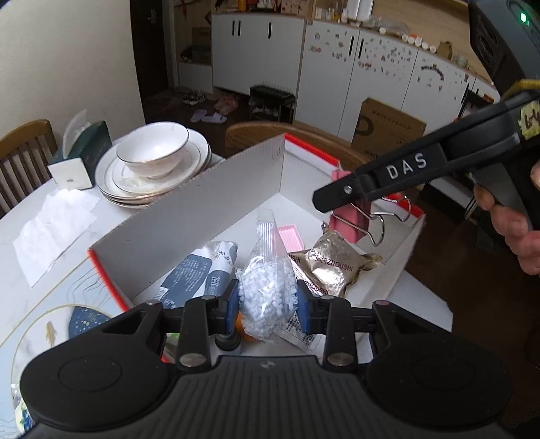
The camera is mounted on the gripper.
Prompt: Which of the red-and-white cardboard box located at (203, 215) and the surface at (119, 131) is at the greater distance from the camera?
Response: the surface at (119, 131)

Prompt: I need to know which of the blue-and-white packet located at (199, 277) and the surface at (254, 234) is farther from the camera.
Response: the surface at (254, 234)

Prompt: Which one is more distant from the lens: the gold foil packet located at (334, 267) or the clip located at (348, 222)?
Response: the gold foil packet

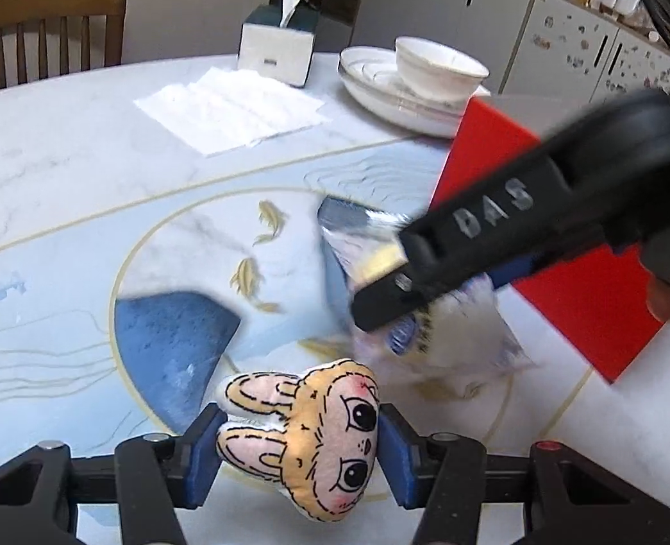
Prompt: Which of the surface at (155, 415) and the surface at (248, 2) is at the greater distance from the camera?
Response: the surface at (248, 2)

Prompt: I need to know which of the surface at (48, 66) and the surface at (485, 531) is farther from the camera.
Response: the surface at (48, 66)

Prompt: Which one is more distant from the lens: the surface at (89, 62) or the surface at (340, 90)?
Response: the surface at (89, 62)

